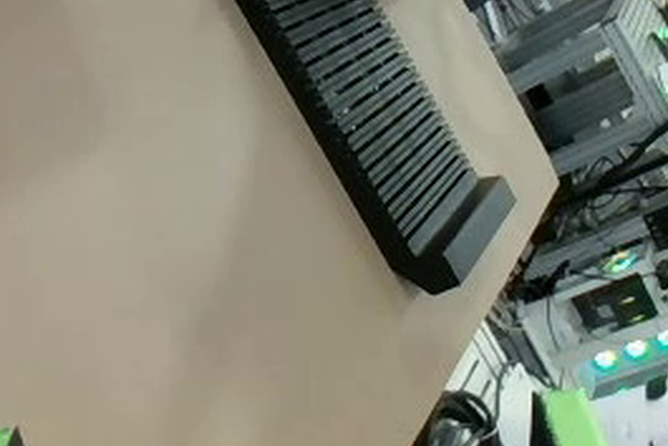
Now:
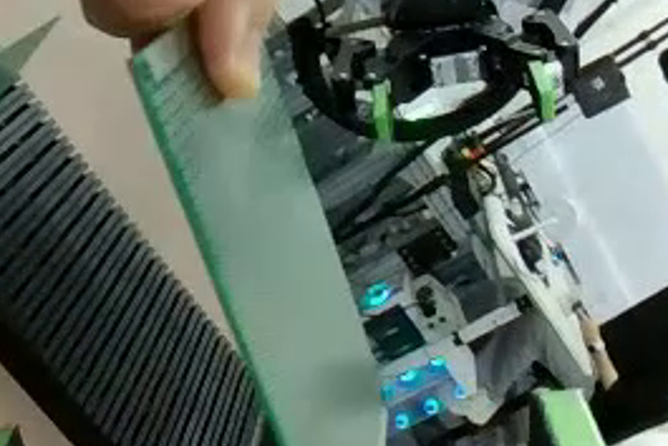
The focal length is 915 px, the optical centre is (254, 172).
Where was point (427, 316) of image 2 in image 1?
[662, 287]
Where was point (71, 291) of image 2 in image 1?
[336, 40]
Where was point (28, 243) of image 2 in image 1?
[310, 0]
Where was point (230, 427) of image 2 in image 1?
[441, 179]
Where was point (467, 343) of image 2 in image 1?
out of view
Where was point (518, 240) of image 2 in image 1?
out of view
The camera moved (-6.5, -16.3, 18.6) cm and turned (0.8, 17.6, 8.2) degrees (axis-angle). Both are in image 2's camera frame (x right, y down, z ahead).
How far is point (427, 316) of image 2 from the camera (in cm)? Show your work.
In image 1: (662, 287)
Lens distortion: too large to triangulate
Depth ≈ 274.9 cm
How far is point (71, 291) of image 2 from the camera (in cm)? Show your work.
In image 1: (336, 40)
Lens distortion: small
Corrected for the turn = (336, 40) rotated by (-0.8, -17.6, -8.2) degrees = (33, 60)
Shift in y = 60 - 291 = -231 px
Pixels from centre = 60 - 172 = -112 px
Depth = (focal length · move down - pixels from centre · move ahead) / shift = (915 · (-16.3) - (-112) · 18.6) / (-231) = (-14914.5 - (-2083.2)) / (-231) = -12831.3 / (-231) = 55.5 cm
